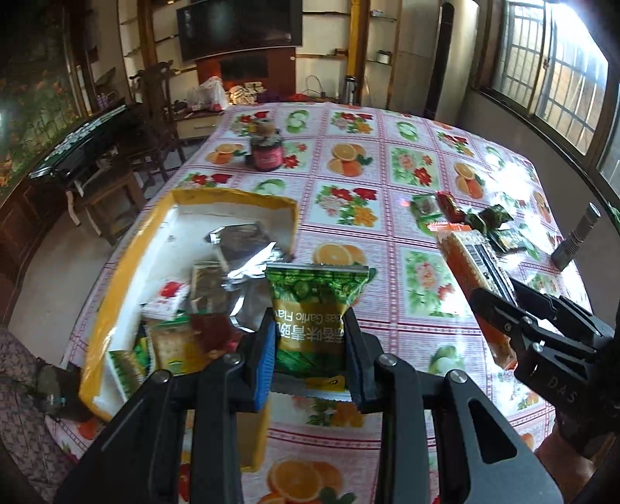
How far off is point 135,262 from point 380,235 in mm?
308

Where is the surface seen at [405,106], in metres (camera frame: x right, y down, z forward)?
(0.897, -1.385, 1.756)

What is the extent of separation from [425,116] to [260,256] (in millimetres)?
2134

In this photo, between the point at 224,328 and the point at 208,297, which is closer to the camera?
the point at 224,328

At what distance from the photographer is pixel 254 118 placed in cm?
49.3

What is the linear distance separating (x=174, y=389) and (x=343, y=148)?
0.447m

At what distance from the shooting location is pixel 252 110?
503 mm

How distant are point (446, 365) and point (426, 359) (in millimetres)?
27

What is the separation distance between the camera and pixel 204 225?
0.303 metres

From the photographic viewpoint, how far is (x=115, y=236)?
113.5 centimetres

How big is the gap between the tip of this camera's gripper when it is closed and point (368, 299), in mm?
133

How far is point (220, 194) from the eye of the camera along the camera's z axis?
0.294 metres

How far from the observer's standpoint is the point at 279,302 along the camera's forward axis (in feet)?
0.361

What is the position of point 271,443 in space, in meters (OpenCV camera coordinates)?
(-0.032, 0.158, 0.156)

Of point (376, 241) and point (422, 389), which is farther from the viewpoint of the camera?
point (376, 241)

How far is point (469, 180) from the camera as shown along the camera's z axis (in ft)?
1.208

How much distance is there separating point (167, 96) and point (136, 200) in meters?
0.717

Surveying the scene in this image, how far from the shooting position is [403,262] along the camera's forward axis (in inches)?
10.88

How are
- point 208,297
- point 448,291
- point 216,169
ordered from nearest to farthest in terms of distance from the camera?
1. point 208,297
2. point 448,291
3. point 216,169

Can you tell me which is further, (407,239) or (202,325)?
(407,239)

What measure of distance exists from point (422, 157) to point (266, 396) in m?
0.462

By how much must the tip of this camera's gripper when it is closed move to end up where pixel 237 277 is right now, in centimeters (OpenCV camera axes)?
(-6.4, -1.6, 7.8)

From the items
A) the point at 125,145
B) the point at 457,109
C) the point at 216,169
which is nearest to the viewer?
the point at 216,169

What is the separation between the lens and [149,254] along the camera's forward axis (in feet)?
0.828

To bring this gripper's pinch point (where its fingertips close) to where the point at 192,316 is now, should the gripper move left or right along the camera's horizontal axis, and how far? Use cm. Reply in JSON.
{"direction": "left", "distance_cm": 9.5}

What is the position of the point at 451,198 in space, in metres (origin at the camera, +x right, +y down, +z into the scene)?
(0.235, -0.095, 0.333)

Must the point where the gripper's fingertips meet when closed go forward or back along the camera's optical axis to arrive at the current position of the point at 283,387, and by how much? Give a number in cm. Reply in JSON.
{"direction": "back", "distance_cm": 3.2}
